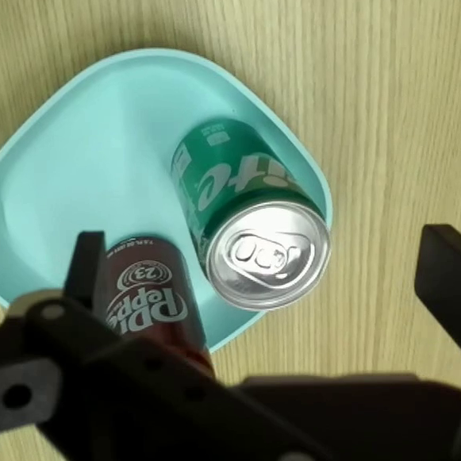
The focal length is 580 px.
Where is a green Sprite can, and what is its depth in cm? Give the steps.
Position in the image: (255, 220)
Edges: (197, 251), (292, 177)
Span in pixels = sqrt((292 - 197)^2 + (251 - 177)^2) = 120 px
Real span: about 5.3 cm
Distance from the camera = focal length * real span / span in pixels = 580 * 5.3 / 120 = 25.6 cm
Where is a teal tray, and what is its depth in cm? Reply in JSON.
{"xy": [75, 177], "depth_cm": 33.5}
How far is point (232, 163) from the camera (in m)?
0.266
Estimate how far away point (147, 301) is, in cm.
29.5
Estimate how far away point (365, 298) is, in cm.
40.2
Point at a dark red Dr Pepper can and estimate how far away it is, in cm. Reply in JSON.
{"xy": [146, 308], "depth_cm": 29.1}
